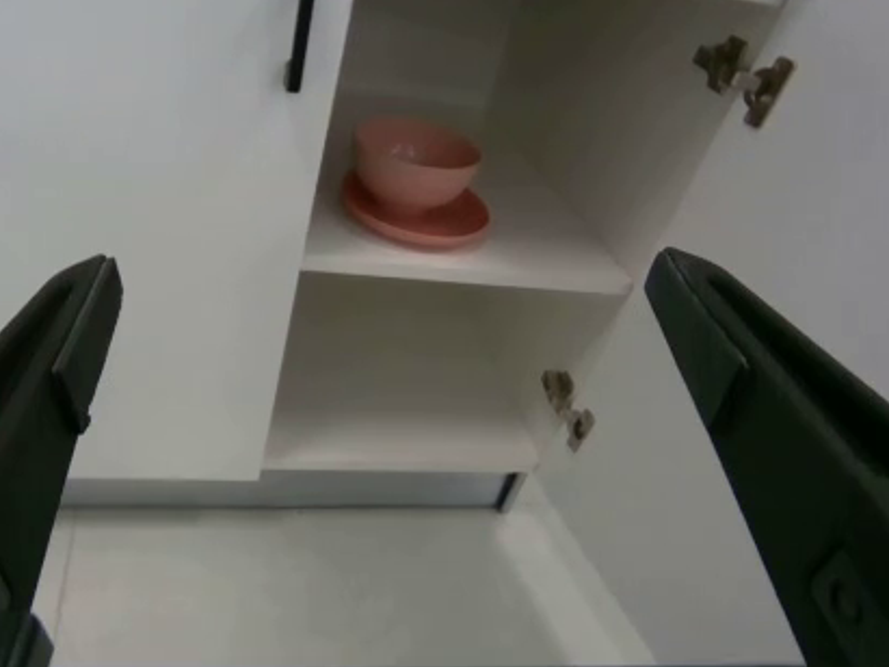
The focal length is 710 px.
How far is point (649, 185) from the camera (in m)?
0.732
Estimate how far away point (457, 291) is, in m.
1.093
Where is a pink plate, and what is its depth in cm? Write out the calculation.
Location: (448, 226)
Endpoints: (343, 202), (486, 226)
Span in pixels = √((486 - 343)² + (226 - 202)²) = 145 px
Actual span ≈ 15.2 cm
Depth = focal length · actual span / span in pixels = 710 · 15.2 / 145 = 74.4 cm
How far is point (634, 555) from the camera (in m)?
0.751
